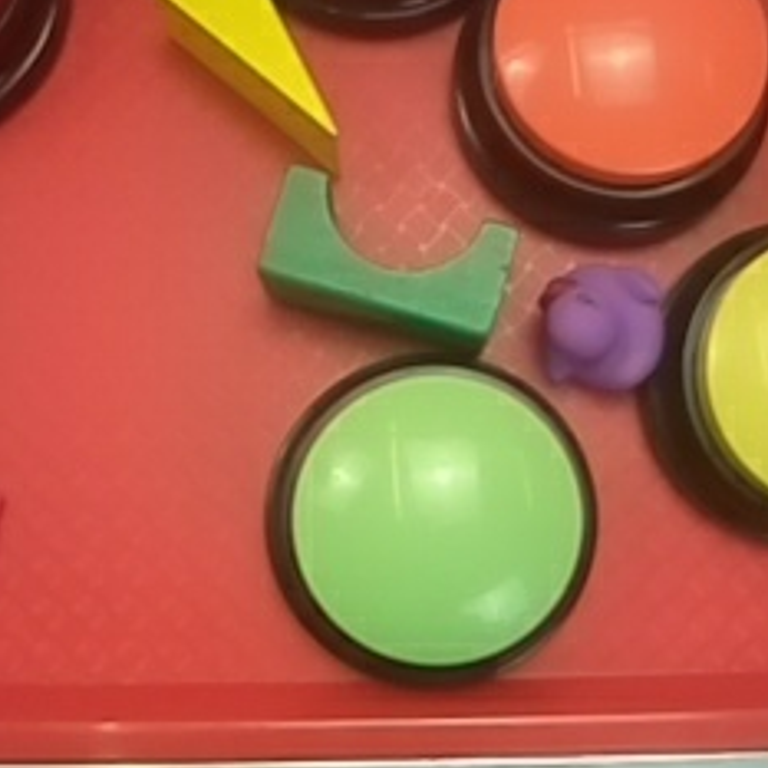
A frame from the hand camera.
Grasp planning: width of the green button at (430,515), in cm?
Around 8.0 centimetres
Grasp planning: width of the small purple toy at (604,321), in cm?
Around 3.1 centimetres
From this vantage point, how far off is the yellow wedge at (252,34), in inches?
Around 10.7 inches
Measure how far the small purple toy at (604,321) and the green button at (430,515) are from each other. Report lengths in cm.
Around 6.6 centimetres
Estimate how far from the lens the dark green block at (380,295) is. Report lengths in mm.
Around 267 millimetres
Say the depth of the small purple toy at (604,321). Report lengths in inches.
Around 10.6 inches
